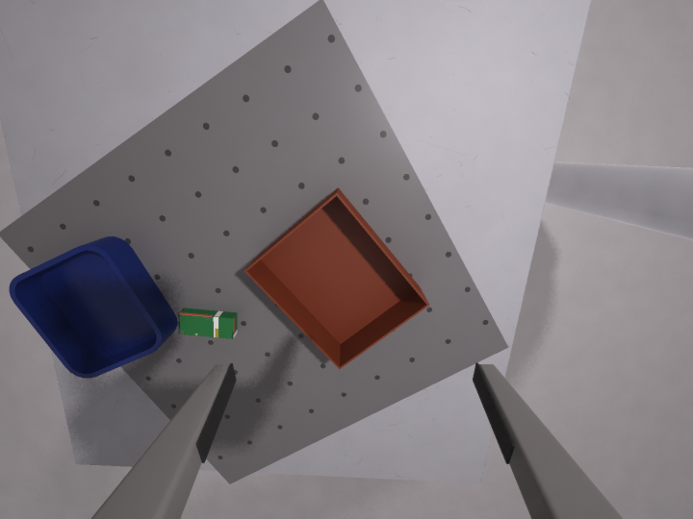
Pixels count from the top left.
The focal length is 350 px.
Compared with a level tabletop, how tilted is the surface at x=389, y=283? 0°
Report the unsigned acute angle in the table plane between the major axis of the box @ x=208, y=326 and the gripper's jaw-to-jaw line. 6°
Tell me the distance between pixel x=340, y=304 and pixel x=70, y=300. 27.8 centimetres
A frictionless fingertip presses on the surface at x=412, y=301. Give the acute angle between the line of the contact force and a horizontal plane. 0°
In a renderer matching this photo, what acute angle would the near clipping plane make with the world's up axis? 73°
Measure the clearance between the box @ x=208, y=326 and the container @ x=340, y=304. 5.8 centimetres
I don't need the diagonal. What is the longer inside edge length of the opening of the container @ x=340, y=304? 12.7 centimetres
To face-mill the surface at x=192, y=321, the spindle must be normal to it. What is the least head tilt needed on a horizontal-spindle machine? 90°
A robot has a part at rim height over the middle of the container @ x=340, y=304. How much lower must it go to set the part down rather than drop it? 4.2 centimetres
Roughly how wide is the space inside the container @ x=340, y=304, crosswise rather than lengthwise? 10.3 centimetres
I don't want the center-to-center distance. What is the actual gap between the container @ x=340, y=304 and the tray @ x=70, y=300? 10.8 centimetres
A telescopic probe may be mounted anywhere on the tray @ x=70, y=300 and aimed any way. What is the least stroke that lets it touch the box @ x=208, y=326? 0.9 centimetres
